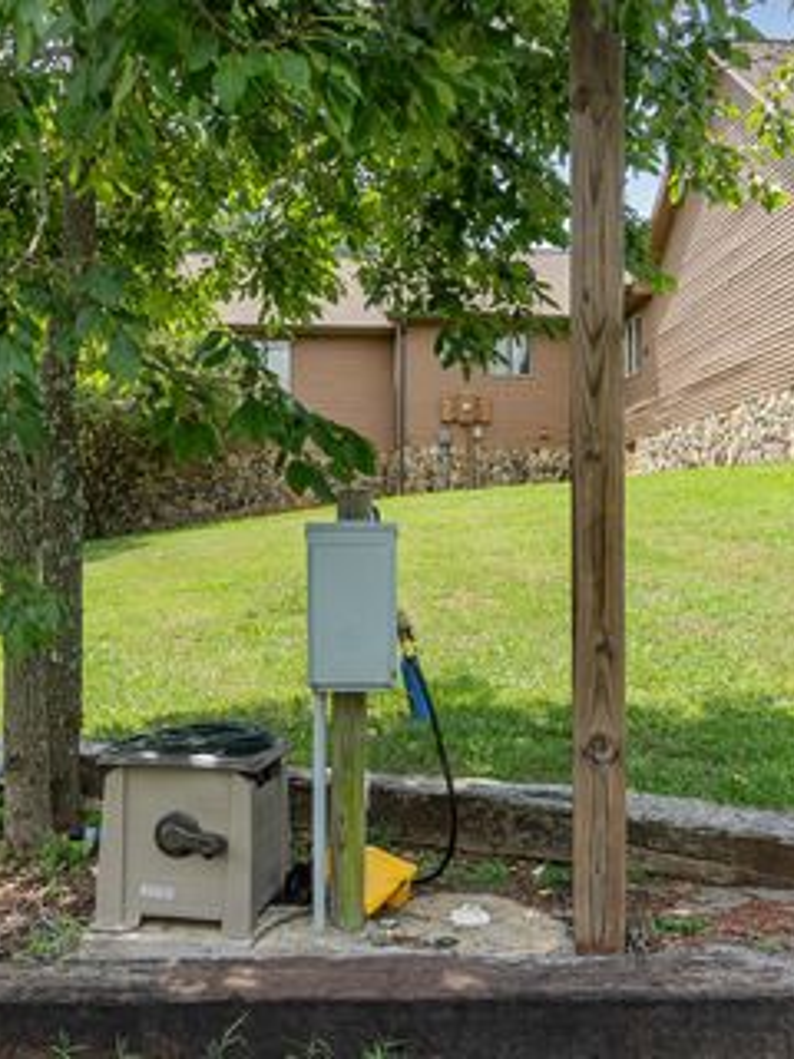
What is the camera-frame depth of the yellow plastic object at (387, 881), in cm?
314.8
